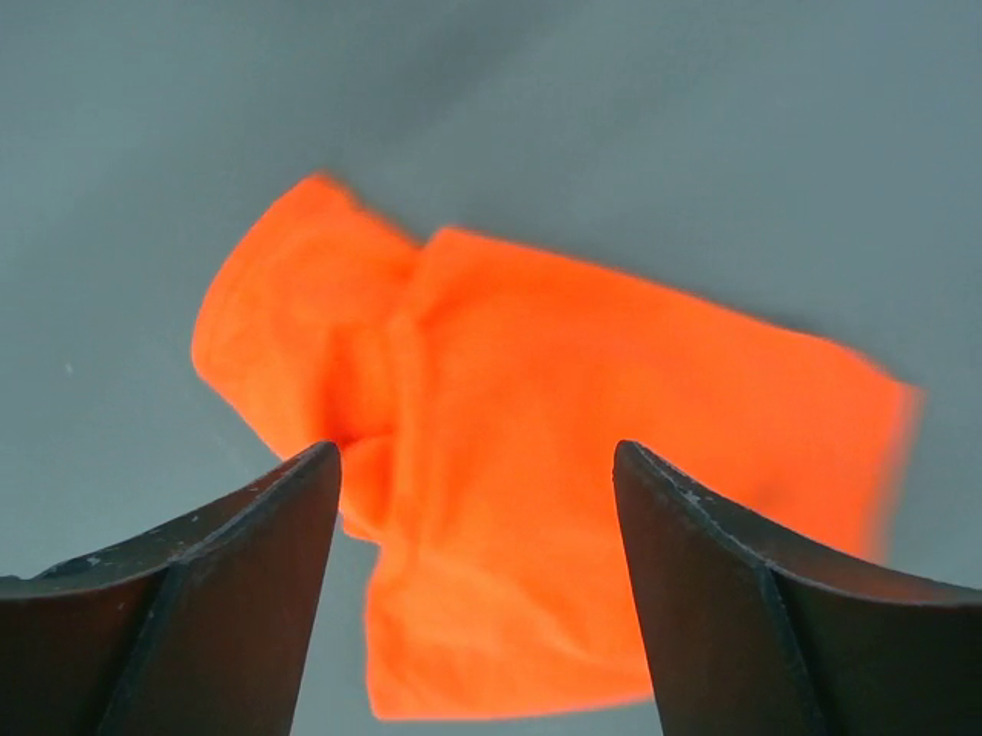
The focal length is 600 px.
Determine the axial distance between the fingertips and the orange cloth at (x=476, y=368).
about 94 millimeters

